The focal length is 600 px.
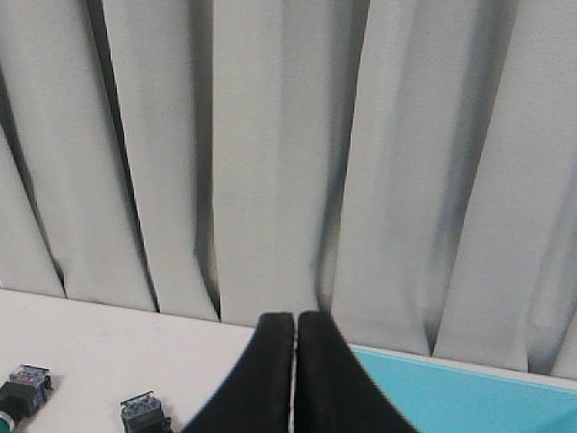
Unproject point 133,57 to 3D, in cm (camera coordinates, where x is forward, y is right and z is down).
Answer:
(51.1, -13.0, -13.4)

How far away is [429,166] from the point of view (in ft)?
1.753

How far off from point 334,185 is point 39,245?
0.363 m

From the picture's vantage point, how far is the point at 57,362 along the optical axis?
666 mm

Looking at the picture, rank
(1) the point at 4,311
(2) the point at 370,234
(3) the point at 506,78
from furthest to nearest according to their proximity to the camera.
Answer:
(1) the point at 4,311 → (2) the point at 370,234 → (3) the point at 506,78

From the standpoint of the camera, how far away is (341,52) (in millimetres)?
498

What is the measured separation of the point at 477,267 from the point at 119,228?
14.59 inches

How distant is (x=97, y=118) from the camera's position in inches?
22.58

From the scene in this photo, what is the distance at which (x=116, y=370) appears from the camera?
2.149 feet

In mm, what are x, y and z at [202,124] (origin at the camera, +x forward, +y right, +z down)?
(565, -80, -86)

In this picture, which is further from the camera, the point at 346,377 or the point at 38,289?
the point at 38,289

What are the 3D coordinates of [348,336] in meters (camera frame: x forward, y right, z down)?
(0.679, 0.067, 0.134)

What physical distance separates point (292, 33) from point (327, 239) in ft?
0.733

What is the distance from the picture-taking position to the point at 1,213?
67.5cm

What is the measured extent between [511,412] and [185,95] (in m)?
0.392

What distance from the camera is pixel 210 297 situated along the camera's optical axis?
70.3cm

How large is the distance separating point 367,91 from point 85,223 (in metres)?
0.344

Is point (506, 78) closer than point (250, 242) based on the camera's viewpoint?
Yes

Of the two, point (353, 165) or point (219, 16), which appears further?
point (353, 165)

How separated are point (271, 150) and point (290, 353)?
0.452 m

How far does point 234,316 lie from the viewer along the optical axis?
0.704 m

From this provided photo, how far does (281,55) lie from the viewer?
0.490m

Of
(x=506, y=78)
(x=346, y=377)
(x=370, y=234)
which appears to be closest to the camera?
(x=346, y=377)
